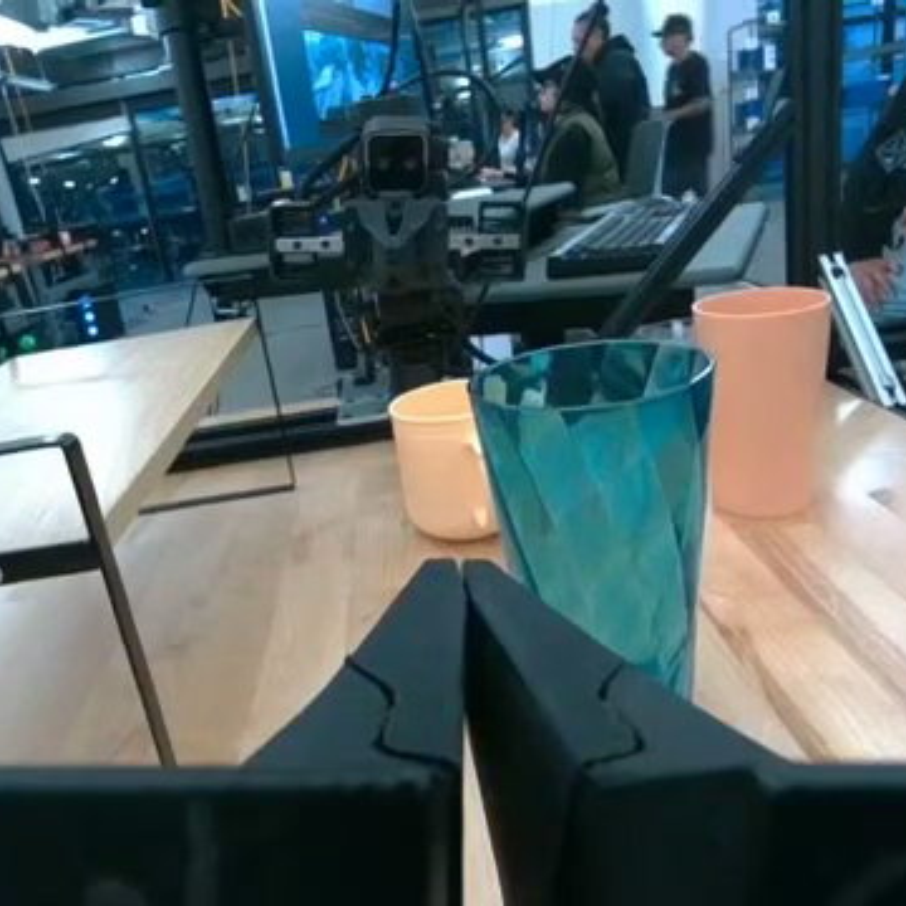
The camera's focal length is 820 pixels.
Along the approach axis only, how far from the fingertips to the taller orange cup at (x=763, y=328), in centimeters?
about 35.8 cm
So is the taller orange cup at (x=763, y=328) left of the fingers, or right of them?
right
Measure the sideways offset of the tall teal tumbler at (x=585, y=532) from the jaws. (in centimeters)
right: 5.8 cm
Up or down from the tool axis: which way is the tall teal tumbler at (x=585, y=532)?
down
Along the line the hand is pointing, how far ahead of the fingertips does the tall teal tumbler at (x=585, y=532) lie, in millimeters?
about 162 mm
